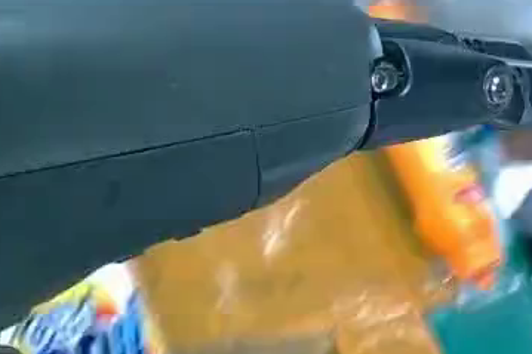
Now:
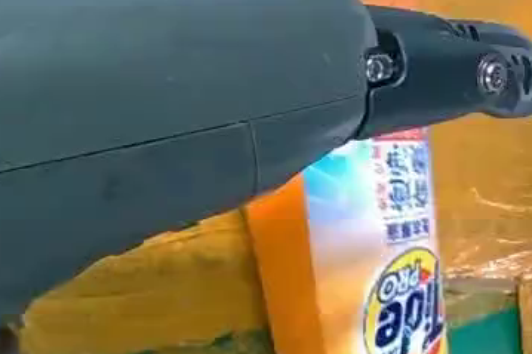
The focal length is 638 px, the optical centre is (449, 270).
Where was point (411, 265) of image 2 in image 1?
[73, 304]
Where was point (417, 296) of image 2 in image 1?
[95, 340]
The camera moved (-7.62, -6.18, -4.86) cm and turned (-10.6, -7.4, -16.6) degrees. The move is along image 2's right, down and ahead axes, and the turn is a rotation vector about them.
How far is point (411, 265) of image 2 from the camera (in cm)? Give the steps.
In image 1: (73, 304)
Lens distortion: small
With the camera's turn undone = (73, 304) rotated by (10.6, 7.4, 16.6) degrees = (191, 95)
Shift in x = 191 − 411 = -220 px
Pixels from centre = 191 − 449 = -258 px
Depth = (focal length × move right − pixels from centre × move ahead) / shift = (638 × (-7.62) − (-258) × (-4.86)) / (-220) = (-4861.56 − 1253.88) / (-220) = -6115.44 / (-220) = 27.8 cm
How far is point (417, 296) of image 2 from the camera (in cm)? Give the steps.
In image 1: (95, 340)
Lens distortion: small
With the camera's turn undone = (95, 340) rotated by (10.6, 7.4, 16.6) degrees = (204, 135)
Shift in x = 204 − 417 = -213 px
Pixels from centre = 204 − 449 = -245 px
Depth = (focal length × move right − pixels from centre × move ahead) / shift = (638 × (-7.62) − (-245) × (-4.86)) / (-213) = (-4861.56 − 1190.7) / (-213) = -6052.26 / (-213) = 28.4 cm
